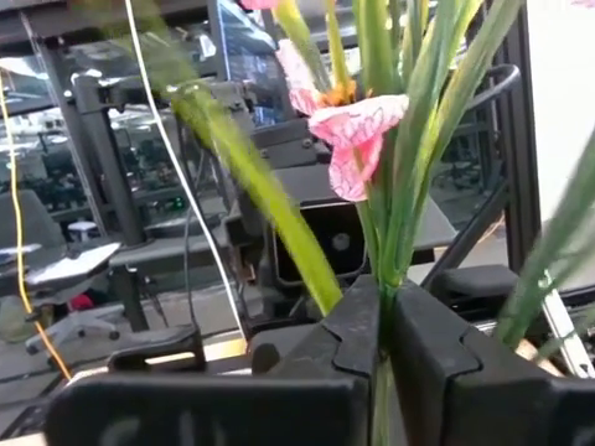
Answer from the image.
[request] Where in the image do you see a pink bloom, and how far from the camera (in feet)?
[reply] (355,134), 0.3 ft
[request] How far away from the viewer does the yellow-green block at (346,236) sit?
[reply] I don't see a yellow-green block.
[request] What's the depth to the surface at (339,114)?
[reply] 0.3 ft.
